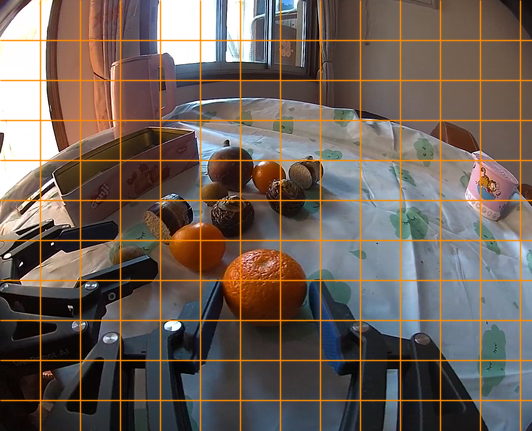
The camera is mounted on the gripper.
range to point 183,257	13.7 centimeters
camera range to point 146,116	43.4 centimeters
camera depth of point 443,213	21.8 centimeters
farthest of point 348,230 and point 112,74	point 112,74
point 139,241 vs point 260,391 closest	point 260,391
